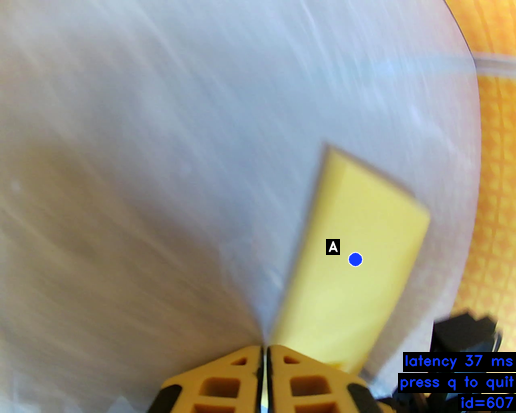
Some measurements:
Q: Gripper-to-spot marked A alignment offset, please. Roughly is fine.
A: Move the gripper 2 inches to the right and 1 inch up.
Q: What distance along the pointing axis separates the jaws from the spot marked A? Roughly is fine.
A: 1 inch forward.
